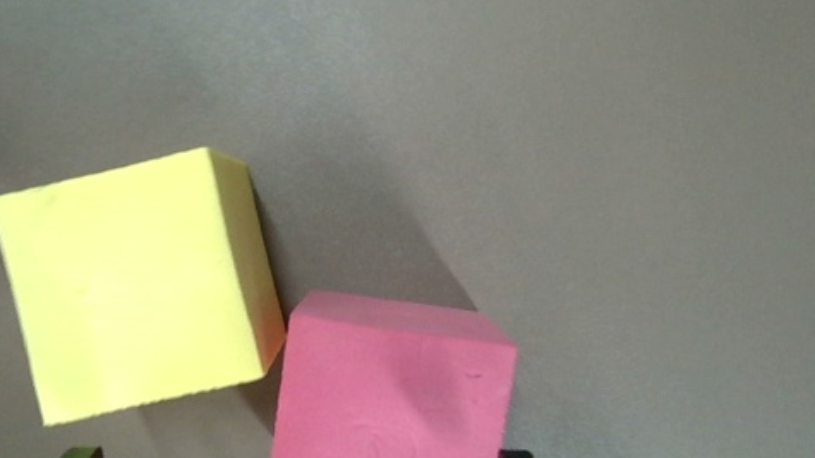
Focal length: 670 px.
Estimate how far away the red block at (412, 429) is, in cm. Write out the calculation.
Physical size: about 5.9 cm
Endpoints: (277, 411), (501, 442)
Apparent size = sqrt((501 - 277)^2 + (442 - 411)^2) = 226 px
Distance from the camera = focal length * physical size / apparent size = 670 * 5.9 / 226 = 17.5 cm
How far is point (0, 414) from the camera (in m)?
0.24
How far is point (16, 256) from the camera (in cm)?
17.4
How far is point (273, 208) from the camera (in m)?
0.23
